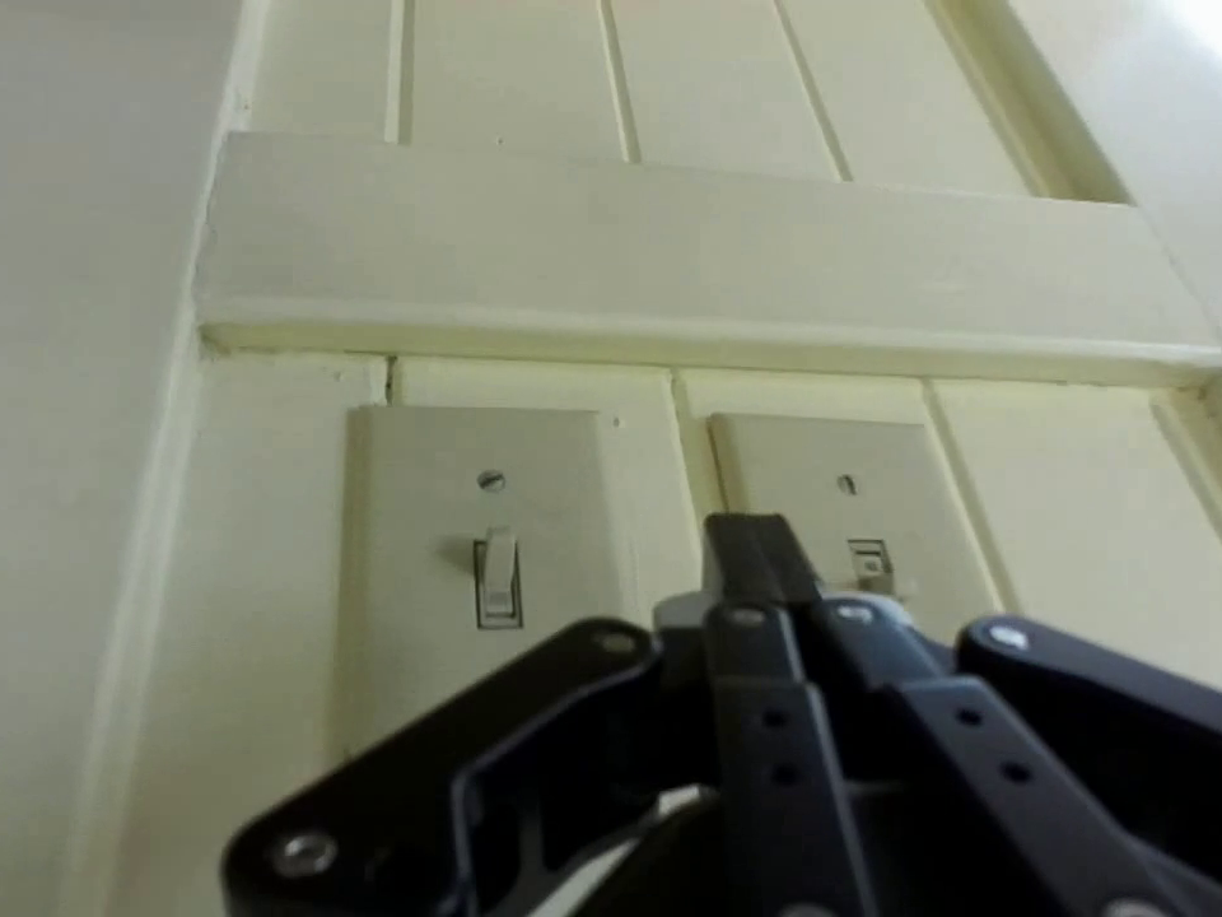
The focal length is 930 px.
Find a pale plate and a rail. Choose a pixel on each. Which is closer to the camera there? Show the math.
Pale plate: pixel (553, 508), depth: about 23.4 cm
Rail: pixel (681, 263), depth: about 27.8 cm
Depths: 23.4 < 27.8
Answer: pale plate
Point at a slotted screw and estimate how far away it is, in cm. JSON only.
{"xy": [490, 482], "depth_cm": 23.6}
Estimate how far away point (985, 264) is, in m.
0.303
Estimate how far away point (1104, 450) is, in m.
0.284
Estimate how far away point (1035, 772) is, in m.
0.089
